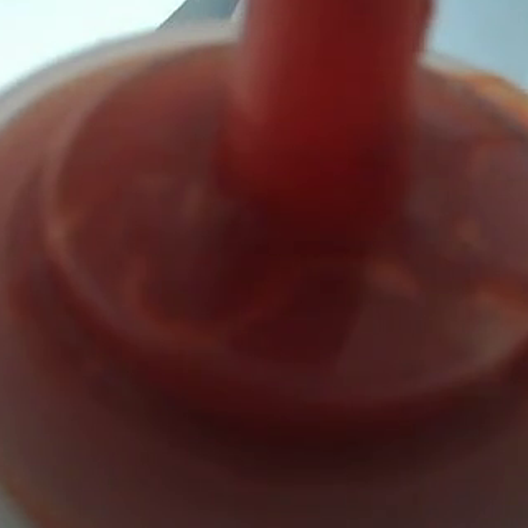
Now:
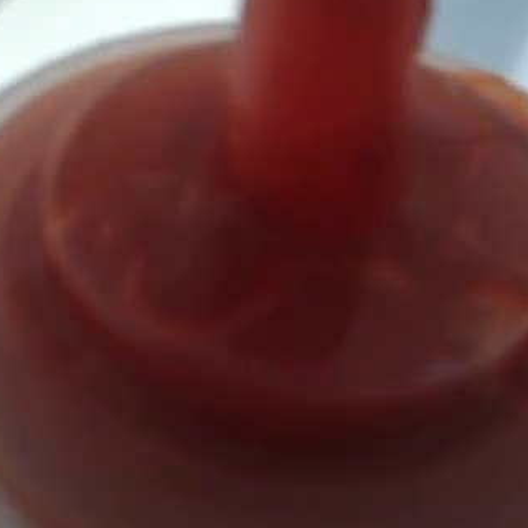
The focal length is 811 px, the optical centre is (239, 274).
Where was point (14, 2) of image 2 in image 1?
out of view
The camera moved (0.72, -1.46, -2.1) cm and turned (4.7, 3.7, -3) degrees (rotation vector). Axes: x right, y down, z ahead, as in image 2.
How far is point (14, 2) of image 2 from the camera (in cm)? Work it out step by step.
In image 1: out of view, so can't triangulate
Depth by eye ≈ 29.3 cm
